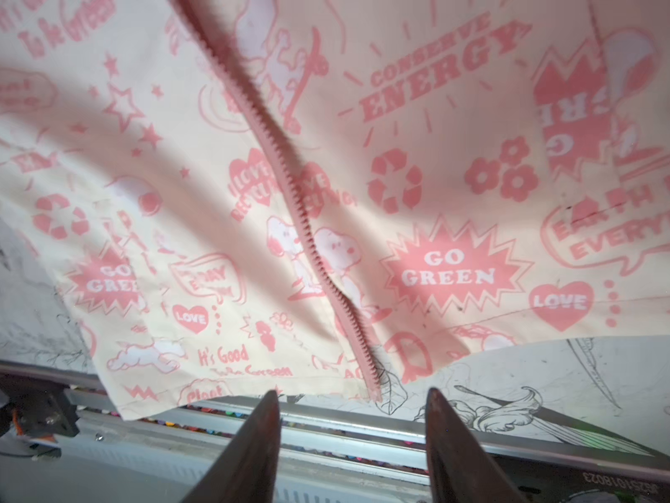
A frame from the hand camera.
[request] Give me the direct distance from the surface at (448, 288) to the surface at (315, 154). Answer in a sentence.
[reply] The Euclidean distance from the surface at (448, 288) to the surface at (315, 154) measures 4.0 inches.
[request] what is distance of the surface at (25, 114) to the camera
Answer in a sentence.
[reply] Along the camera's viewing axis, the surface at (25, 114) is 7.3 inches out.
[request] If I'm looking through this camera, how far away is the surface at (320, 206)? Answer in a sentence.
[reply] The estimated depth of the surface at (320, 206) from the camera is 6.3 inches.
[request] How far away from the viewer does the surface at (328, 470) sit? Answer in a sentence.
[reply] From the viewpoint of this photo, the surface at (328, 470) is 10.4 inches away.
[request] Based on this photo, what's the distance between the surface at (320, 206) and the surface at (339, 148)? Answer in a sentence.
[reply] The estimated distance from the surface at (339, 148) to the surface at (320, 206) is 1.2 inches.
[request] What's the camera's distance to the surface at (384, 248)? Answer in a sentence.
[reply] The surface at (384, 248) is at a depth of 6.3 inches.
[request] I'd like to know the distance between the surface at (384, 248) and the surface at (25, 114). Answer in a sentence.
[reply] Measured in 3D, the distance from the surface at (384, 248) to the surface at (25, 114) is 9.2 inches.
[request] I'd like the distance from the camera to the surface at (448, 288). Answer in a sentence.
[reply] The surface at (448, 288) sits 6.3 inches from the camera.
